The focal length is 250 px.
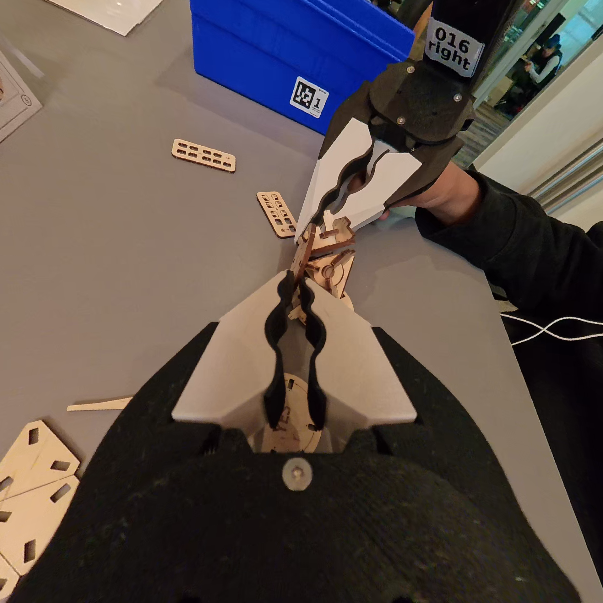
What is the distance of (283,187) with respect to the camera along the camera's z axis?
25.9cm

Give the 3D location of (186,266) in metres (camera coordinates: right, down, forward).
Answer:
(-0.080, -0.025, 0.177)

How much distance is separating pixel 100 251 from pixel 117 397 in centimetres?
9.2

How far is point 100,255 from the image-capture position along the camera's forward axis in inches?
6.23

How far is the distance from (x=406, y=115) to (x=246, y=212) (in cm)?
14.2

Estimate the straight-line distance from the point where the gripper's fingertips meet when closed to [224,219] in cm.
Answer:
10.1

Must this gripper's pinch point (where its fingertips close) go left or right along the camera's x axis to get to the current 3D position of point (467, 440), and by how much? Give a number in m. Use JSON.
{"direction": "right", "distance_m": 0.039}

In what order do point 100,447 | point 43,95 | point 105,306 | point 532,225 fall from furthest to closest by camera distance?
1. point 532,225
2. point 43,95
3. point 105,306
4. point 100,447

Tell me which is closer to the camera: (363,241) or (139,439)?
(139,439)

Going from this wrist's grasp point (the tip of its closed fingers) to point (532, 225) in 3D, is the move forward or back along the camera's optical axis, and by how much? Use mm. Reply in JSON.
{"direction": "forward", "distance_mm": 140}

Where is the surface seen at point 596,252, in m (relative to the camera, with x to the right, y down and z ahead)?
(0.340, -0.056, 0.291)

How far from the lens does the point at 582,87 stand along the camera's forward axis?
1963 mm

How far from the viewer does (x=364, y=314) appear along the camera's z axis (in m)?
0.218

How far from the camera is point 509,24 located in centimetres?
15.1

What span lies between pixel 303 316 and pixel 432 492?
5.14 inches

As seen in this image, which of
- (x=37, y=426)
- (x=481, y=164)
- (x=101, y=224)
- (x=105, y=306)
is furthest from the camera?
(x=481, y=164)

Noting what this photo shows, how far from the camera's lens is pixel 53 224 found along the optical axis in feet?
0.515

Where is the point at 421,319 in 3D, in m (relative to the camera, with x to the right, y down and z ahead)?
(0.116, 0.017, 0.243)

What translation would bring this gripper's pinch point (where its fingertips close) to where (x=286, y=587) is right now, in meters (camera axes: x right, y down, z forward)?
(-0.002, 0.057, -0.115)

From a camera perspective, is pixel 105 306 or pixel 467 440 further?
pixel 105 306

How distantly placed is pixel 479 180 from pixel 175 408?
362 mm

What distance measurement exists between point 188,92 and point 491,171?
3247 mm

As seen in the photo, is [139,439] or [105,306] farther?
[105,306]

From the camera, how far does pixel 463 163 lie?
8.994 ft

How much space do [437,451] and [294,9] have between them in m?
0.363

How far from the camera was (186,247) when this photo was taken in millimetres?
185

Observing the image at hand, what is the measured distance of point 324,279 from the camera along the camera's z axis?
5.68 inches
